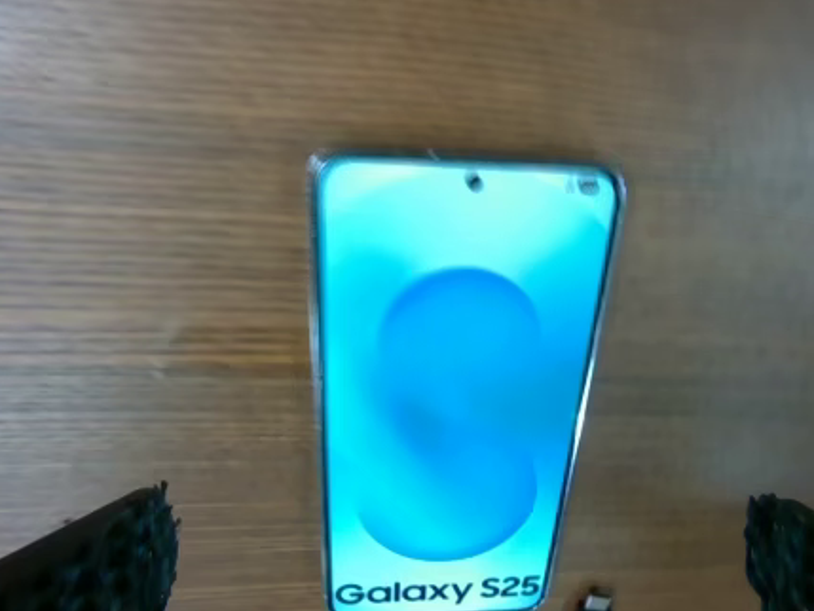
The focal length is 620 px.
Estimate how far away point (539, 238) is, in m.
0.145
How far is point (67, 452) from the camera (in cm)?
15.9
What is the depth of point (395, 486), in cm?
17.1
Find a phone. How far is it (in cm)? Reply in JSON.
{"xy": [462, 243], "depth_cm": 14.3}
